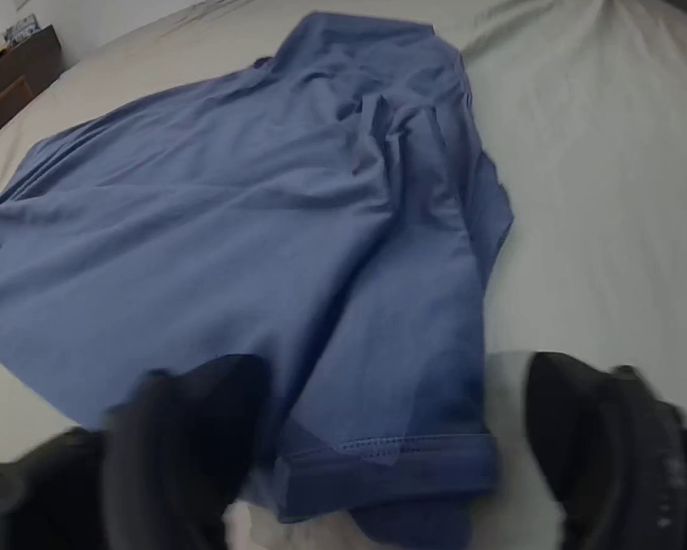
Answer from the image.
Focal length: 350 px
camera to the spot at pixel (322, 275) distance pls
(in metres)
0.199 m
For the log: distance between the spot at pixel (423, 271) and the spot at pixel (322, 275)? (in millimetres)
57 mm
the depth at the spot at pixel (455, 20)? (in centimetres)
33.8 cm
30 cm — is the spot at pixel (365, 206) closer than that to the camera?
Yes
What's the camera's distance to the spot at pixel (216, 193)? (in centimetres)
26.8 cm
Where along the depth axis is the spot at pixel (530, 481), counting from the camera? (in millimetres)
125 mm
